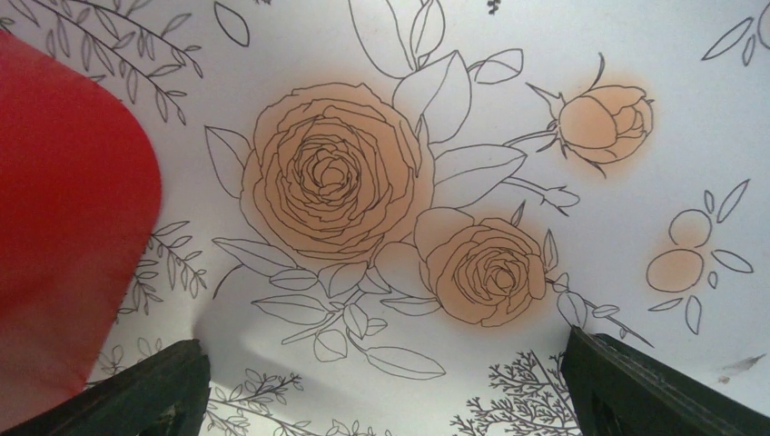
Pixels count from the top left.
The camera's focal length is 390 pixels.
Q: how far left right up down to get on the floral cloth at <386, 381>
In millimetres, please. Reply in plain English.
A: The move is 2 mm left and 8 mm down.
